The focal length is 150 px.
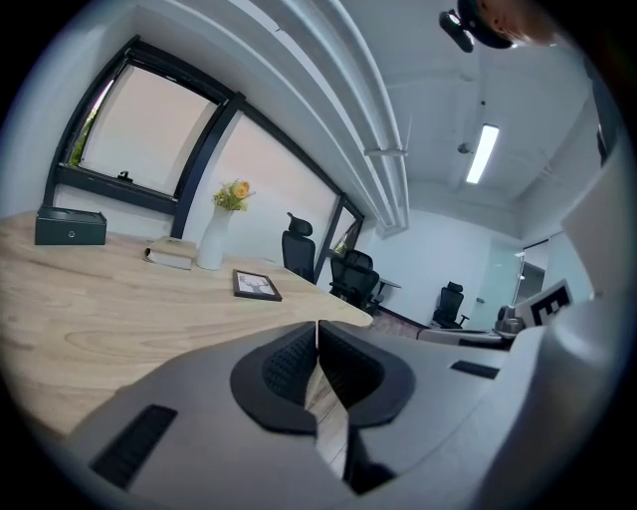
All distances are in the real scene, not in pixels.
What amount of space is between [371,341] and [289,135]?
1.532 metres

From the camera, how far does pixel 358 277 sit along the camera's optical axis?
129.7 cm

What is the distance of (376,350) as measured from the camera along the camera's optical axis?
66 mm

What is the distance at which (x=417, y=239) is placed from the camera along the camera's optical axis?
2.878 m

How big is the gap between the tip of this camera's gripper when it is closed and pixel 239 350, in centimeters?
6.5

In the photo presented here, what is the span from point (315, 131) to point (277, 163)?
1.401 feet

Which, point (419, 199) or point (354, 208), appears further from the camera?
point (419, 199)

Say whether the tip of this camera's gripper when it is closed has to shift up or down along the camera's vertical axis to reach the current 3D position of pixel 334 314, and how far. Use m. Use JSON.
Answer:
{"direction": "down", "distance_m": 0.175}

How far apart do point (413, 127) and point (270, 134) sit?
7.492ft

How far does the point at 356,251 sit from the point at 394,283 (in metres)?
2.163

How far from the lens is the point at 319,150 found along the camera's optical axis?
1.269 meters

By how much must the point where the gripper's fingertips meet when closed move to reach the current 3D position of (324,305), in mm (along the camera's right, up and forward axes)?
(27, -160, 452)

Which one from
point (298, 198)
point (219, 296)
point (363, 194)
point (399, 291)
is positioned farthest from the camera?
point (399, 291)

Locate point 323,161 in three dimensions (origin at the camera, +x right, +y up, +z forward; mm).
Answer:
(83, 928, 1435)

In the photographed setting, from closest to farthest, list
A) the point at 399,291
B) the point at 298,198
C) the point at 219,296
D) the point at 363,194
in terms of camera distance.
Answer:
1. the point at 219,296
2. the point at 298,198
3. the point at 363,194
4. the point at 399,291

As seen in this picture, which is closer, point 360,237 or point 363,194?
point 363,194

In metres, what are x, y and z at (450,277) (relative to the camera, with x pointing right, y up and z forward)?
(2.690, -0.541, 2.388)

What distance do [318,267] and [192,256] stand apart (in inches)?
68.00

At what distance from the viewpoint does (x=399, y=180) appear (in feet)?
5.044

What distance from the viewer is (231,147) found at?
0.879 m

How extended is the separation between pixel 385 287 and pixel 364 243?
1180 mm

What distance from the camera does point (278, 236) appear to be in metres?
1.451

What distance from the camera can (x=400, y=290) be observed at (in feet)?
9.407

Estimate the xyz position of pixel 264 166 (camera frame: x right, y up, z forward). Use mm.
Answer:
(-434, 704, 1129)

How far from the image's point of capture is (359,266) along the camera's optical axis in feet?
4.134

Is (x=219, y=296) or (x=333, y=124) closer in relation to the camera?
(x=219, y=296)

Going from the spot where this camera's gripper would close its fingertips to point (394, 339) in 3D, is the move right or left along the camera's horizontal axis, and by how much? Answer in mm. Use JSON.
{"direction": "right", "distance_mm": 39}
